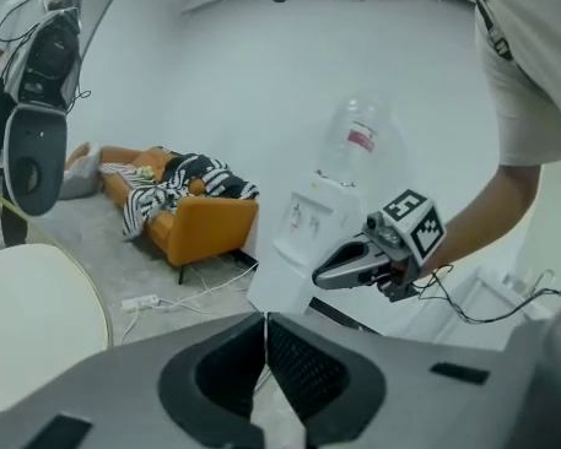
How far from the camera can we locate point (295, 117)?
4.050 feet

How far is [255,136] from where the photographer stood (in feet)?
4.51

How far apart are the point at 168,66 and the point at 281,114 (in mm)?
1981

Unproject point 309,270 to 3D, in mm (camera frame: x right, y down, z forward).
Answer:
(146, 226, 899)

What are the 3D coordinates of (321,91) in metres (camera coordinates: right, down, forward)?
(0.301, -0.938, 1.135)

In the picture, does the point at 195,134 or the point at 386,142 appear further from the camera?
the point at 195,134

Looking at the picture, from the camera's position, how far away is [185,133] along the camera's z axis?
1677 mm

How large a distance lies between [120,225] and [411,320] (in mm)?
2291

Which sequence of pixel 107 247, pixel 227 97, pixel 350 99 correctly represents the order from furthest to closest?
1. pixel 227 97
2. pixel 107 247
3. pixel 350 99

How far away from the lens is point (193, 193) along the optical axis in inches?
48.28

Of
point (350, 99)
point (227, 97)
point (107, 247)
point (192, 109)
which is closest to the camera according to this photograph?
point (350, 99)

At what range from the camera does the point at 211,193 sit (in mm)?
1274

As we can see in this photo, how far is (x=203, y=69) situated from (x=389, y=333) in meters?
2.92

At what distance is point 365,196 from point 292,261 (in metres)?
0.62

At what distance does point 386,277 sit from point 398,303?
1.15 m

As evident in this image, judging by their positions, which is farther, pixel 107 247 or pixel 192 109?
pixel 192 109

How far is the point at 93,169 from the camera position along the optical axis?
1.26m

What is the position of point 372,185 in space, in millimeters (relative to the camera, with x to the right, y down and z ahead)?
(579, -239, 1100)

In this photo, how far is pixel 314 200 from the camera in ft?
2.94

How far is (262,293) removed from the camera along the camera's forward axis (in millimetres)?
1070

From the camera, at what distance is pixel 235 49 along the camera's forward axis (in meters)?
1.35

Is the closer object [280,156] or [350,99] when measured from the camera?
[350,99]

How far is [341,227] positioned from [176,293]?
0.98 m
